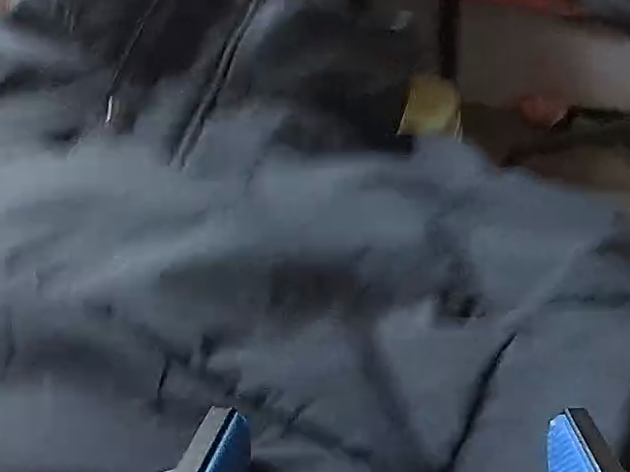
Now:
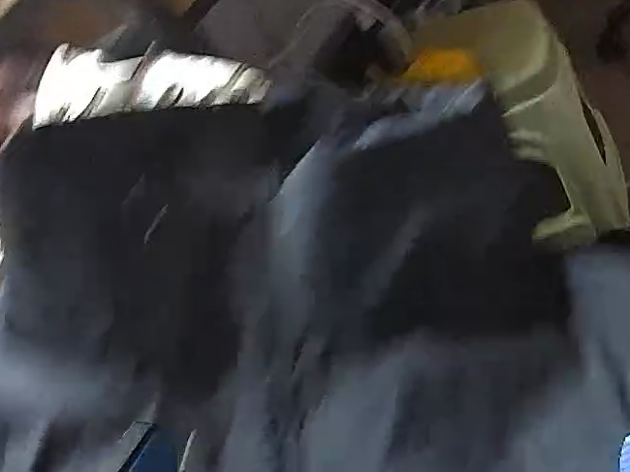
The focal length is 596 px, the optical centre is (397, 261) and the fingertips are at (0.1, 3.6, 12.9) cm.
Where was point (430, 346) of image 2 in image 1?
[311, 116]
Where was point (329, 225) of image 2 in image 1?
[284, 31]
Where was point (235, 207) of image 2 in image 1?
out of view
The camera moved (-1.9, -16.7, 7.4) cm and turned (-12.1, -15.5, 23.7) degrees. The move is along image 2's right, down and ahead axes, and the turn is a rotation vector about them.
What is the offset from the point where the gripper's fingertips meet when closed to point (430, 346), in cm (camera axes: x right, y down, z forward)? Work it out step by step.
Same point in image 1: (311, 116)
Lens distortion: small
Corrected for the turn = (311, 116) rotated by (12.1, 15.5, -23.7) degrees = (388, -3)
Shift in y = -3 - 346 = -349 px
Pixels from centre = -3 - 261 = -264 px
Depth = (focal length * move down - pixels from centre * move ahead) / shift = (596 * (-16.7) - (-264) * 7.4) / (-349) = (-9953.2 - (-1953.6)) / (-349) = -7999.6 / (-349) = 22.9 cm
Right of the camera = (x - centre x) * depth / focal length = (430 - 397) * 22.9 / 596 = 1.3 cm
Down from the camera = (y - centre y) * depth / focal length = (346 - 261) * 22.9 / 596 = 3.3 cm
From the fingertips = (right, down, depth) - fingertips = (1.3, 3.3, 22.9) - (0.1, 3.6, 12.9) = (1.2, -0.3, 10.0) cm
Between the fingers? no
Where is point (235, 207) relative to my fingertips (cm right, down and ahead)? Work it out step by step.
Same point in image 1: out of view, so can't triangulate
Estimated depth ≈ 24.4 cm
Right of the camera ≈ -6.8 cm
Down from the camera ≈ -2.3 cm
From the fingertips = (right, down, depth) - fingertips = (-6.8, -2.3, 24.4) - (0.1, 3.6, 12.9) = (-6.9, -5.9, 11.5) cm
Between the fingers? no
